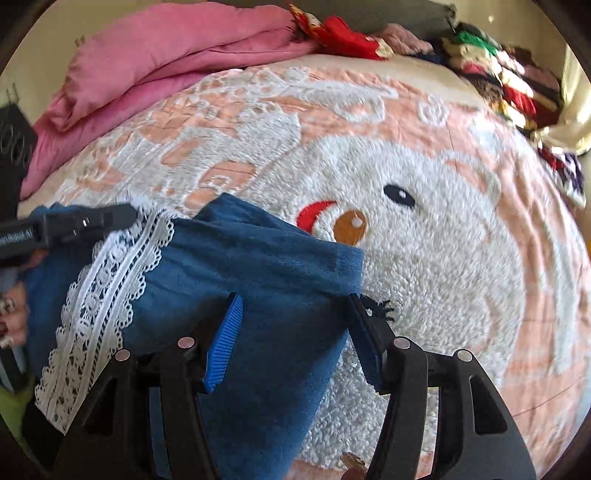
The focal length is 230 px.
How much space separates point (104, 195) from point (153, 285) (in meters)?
0.197

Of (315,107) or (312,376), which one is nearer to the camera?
(312,376)

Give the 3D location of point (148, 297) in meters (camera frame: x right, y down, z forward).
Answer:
(-0.084, 0.032, 0.110)

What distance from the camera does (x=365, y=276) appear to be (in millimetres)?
132

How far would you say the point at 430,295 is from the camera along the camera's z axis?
120mm

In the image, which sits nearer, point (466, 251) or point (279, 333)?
point (279, 333)

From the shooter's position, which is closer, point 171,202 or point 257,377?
point 257,377

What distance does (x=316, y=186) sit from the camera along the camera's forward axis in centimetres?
18.3

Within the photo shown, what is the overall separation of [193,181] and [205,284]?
0.399ft

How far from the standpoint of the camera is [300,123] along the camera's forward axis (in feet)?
0.807

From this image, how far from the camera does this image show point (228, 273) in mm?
117

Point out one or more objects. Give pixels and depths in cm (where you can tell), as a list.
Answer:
- fluffy peach-and-white bedspread [443, 258]: 13.6 cm
- pink quilt [166, 55]
- pants [258, 258]: 11.6 cm

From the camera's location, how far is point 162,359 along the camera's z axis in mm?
61

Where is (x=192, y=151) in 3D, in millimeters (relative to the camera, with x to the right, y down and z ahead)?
(-114, -103, 225)

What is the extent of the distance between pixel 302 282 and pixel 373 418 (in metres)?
0.085

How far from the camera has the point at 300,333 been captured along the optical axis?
10.1 cm

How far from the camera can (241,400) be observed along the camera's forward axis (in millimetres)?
83

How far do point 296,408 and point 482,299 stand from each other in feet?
0.450
